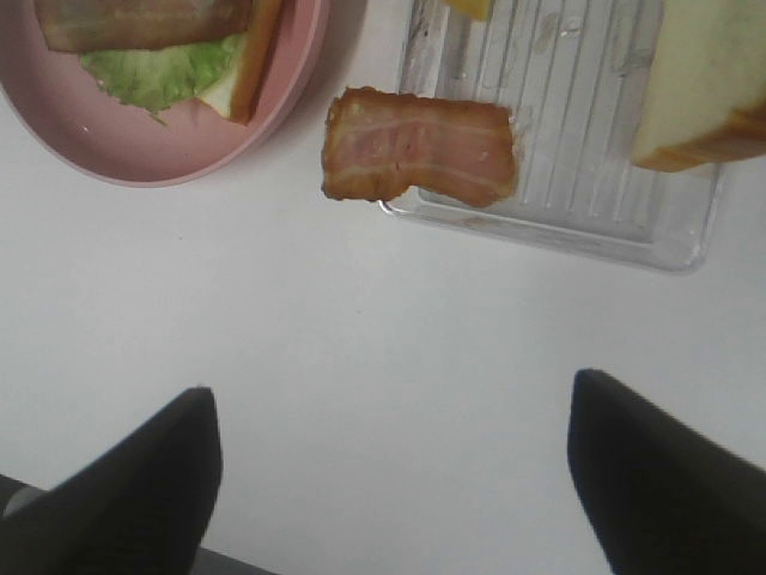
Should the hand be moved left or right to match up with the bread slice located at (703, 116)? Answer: right
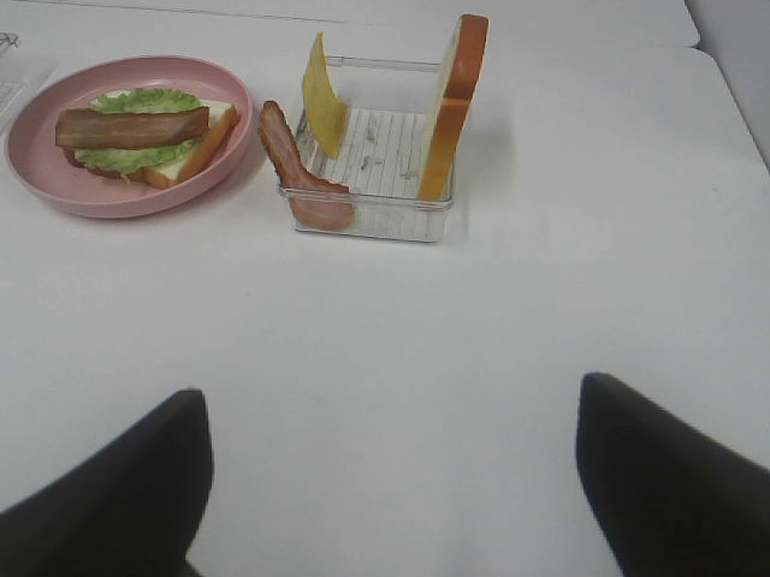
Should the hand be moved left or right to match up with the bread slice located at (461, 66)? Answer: right
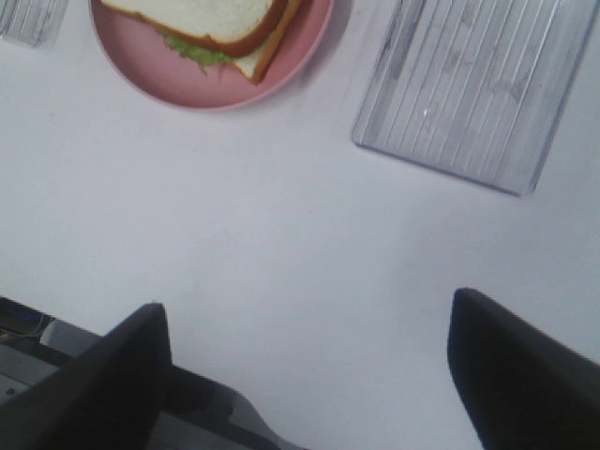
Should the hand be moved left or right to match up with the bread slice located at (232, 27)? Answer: left
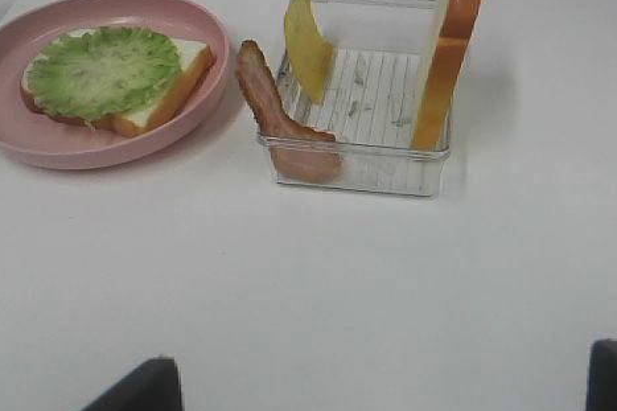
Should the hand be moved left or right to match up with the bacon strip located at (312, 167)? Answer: left
